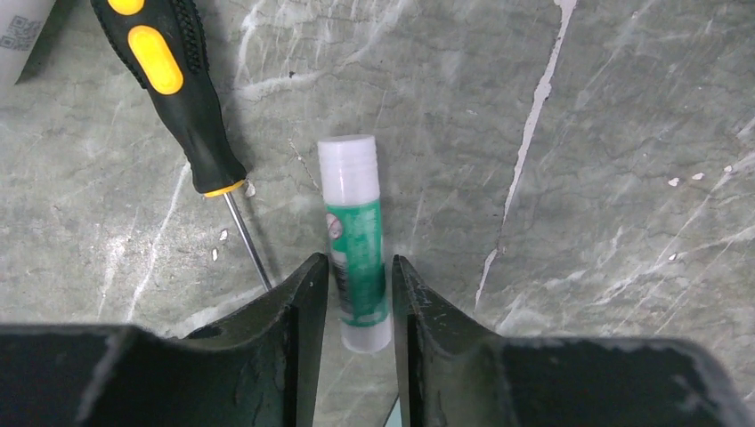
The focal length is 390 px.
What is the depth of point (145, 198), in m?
0.142
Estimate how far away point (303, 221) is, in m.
0.150
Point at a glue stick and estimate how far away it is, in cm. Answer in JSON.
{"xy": [347, 151], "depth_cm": 12.7}
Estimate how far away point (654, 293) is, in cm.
17.6
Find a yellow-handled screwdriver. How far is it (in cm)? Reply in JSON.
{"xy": [153, 27], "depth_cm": 10.5}
